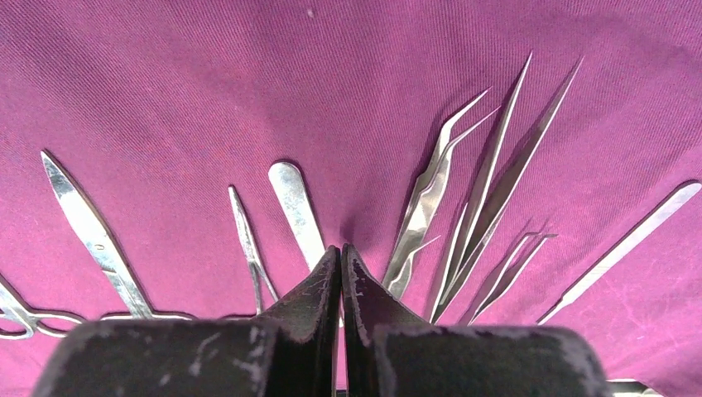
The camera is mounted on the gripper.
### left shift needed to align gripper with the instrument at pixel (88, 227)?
yes

